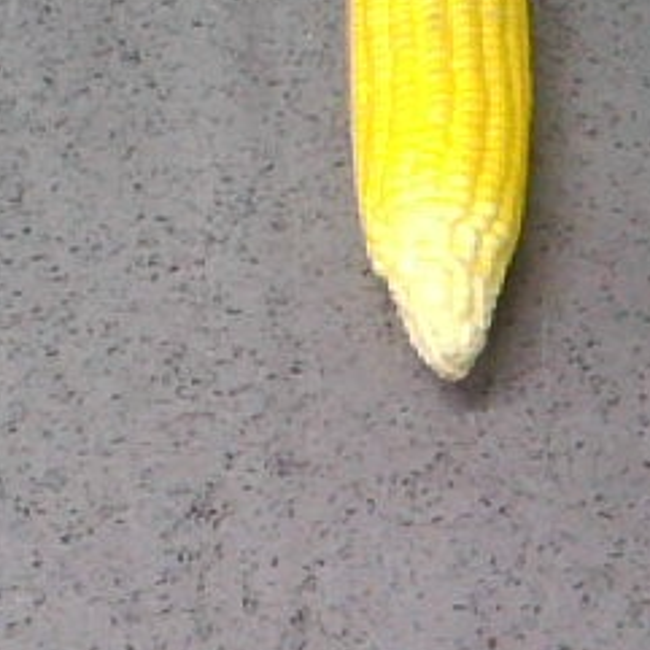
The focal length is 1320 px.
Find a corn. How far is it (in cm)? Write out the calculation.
Location: (440, 63)
Endpoints: (351, 103), (529, 96)
Apparent size = √((529 − 351)² + (103 − 96)²) = 178 px
Real size ≈ 4.4 cm
Depth = focal length × real size ÷ apparent size = 1320 × 4.4 ÷ 178 = 32.6 cm
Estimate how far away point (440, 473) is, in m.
0.31
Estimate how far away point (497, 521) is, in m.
0.30
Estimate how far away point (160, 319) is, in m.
0.34
